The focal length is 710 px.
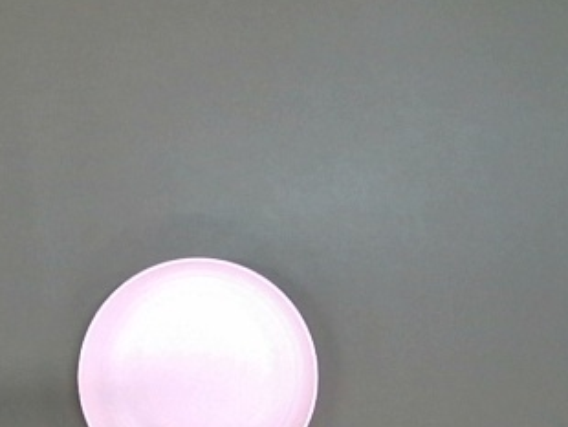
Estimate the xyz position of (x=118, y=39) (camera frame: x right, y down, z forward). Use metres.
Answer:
(-0.140, -0.146, 0.604)

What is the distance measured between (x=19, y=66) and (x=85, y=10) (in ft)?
0.240

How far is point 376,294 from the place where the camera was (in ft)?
2.002

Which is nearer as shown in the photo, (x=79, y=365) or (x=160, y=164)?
(x=79, y=365)

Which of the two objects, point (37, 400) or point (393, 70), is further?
point (393, 70)

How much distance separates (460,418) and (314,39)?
13.67 inches

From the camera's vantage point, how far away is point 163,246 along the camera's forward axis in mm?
595

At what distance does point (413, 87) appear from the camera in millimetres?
625

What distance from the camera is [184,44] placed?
1.997 feet

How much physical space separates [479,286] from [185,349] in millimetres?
256

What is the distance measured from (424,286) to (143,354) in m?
0.245

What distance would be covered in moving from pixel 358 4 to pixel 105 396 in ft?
1.286

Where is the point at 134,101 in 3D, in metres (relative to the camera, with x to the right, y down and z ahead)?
(-0.127, -0.093, 0.601)

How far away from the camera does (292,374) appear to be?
589 millimetres

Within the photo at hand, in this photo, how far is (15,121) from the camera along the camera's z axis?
0.590m

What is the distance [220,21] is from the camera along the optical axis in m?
0.613

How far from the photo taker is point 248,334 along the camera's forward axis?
1.938 feet

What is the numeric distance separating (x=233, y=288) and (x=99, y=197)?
13.7 centimetres

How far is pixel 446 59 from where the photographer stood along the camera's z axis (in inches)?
24.77

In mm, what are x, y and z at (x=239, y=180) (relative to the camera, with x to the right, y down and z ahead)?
(-39, -27, 605)

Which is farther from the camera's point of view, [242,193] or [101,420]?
[242,193]
